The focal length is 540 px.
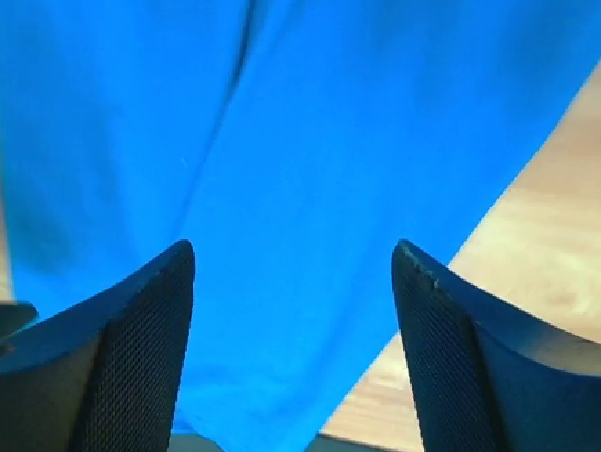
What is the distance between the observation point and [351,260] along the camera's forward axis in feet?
0.846

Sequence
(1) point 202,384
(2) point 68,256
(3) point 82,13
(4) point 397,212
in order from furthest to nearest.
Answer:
(1) point 202,384
(2) point 68,256
(4) point 397,212
(3) point 82,13

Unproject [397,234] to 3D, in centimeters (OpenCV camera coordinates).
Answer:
(4.4, 0.3, 24.3)

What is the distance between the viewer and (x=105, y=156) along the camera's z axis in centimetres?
24.9

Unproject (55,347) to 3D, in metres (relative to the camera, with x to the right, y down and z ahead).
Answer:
(-0.036, 0.018, 0.079)

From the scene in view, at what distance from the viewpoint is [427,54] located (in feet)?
0.609

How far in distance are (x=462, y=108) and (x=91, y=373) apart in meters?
0.163

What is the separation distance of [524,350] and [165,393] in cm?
7.7

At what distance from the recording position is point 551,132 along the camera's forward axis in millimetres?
197

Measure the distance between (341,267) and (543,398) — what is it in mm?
200

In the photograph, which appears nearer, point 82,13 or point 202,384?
point 82,13

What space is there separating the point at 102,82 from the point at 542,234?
0.198 meters

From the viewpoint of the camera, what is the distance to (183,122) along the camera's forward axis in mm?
228

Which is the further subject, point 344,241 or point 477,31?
point 344,241

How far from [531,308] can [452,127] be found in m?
0.109

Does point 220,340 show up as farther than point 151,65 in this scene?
Yes

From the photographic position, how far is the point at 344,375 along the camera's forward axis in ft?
1.030

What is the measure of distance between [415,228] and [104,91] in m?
0.148

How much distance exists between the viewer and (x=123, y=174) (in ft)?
0.836

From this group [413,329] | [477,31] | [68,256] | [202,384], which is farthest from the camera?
[202,384]

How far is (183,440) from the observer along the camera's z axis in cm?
41.5

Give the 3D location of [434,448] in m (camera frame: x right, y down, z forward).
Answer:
(0.027, 0.045, 0.112)

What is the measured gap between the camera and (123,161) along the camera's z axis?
24.9 centimetres
